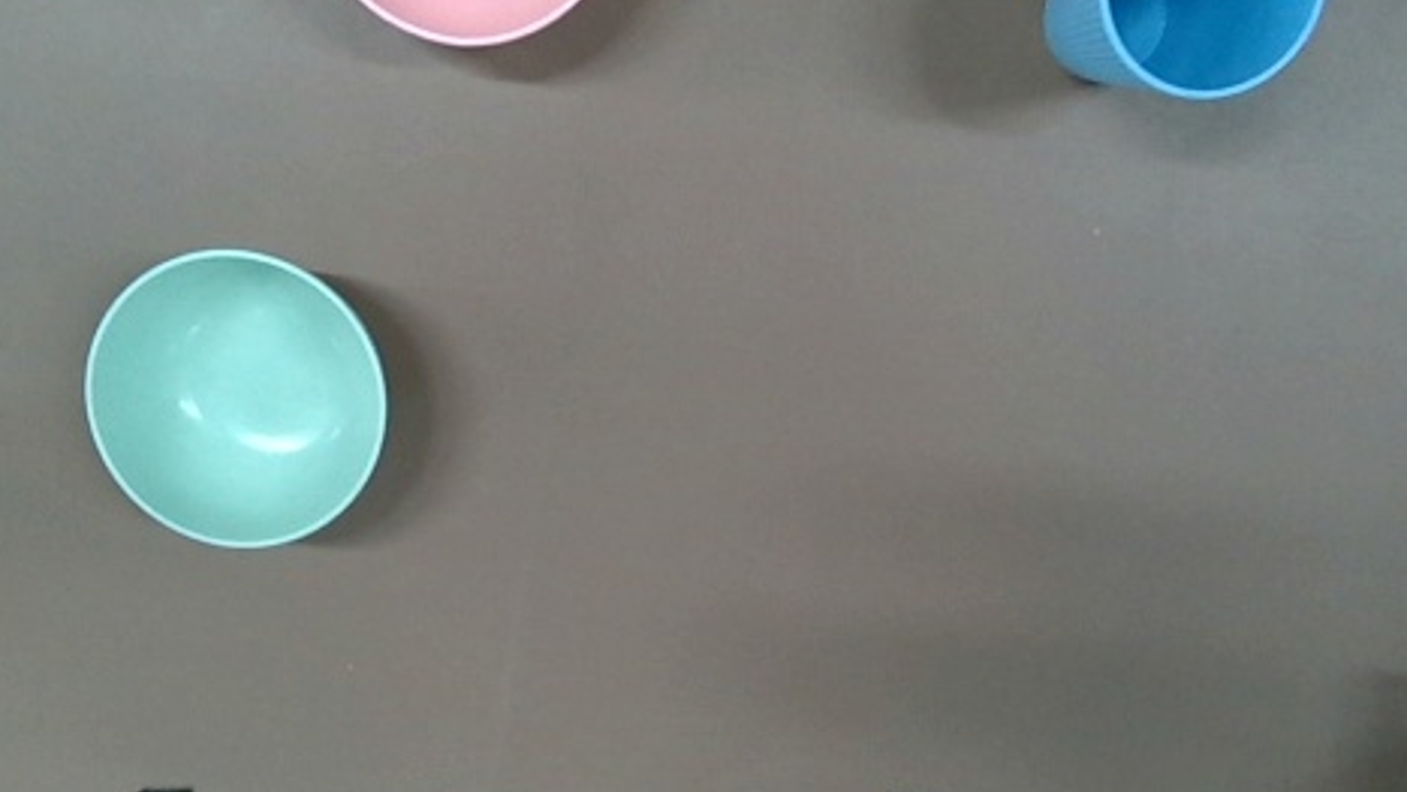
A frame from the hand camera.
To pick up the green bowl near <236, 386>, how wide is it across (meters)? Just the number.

0.131

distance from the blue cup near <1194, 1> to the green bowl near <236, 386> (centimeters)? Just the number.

46.8

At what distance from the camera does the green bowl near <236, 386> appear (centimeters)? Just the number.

56.5

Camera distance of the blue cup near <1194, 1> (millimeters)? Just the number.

497

